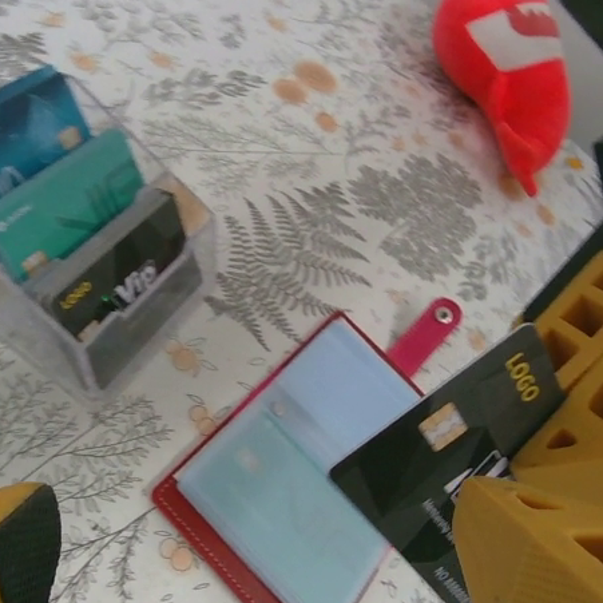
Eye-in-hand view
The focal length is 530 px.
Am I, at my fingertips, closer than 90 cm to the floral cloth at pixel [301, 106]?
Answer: yes
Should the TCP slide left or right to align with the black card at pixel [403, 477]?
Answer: My answer: right.
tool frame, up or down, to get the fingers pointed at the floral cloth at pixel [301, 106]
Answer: You'd move up.
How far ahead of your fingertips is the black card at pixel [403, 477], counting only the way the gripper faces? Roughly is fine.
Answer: Still 0.02 m.
